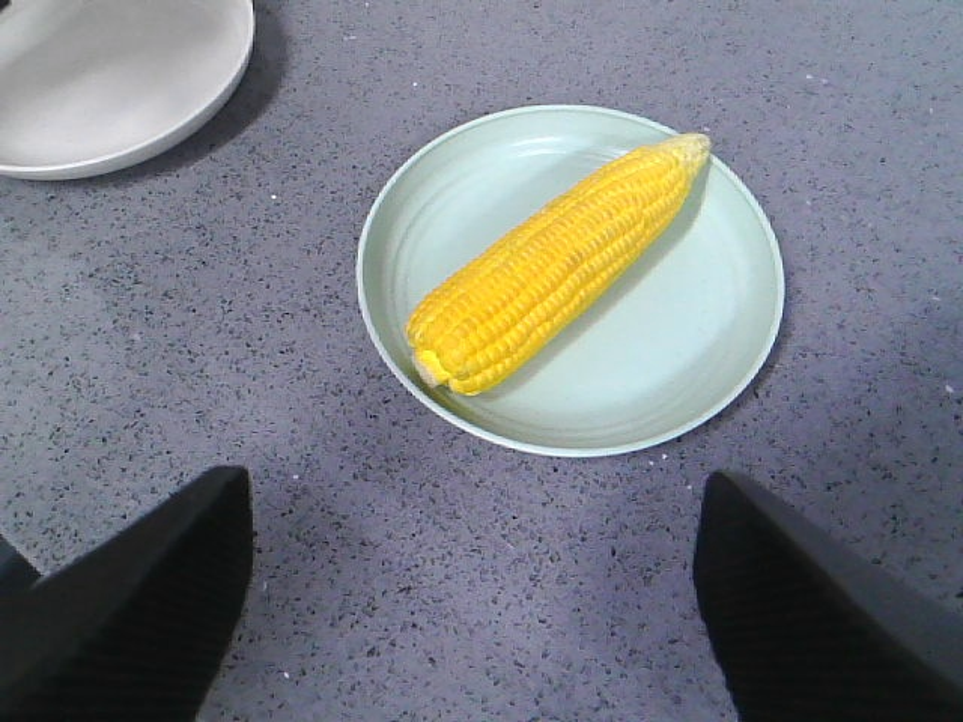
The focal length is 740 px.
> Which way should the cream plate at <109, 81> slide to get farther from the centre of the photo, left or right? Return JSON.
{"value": "left"}
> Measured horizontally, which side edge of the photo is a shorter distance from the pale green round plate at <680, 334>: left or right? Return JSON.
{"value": "right"}
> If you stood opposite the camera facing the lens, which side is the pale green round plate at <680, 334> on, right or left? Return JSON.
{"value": "left"}
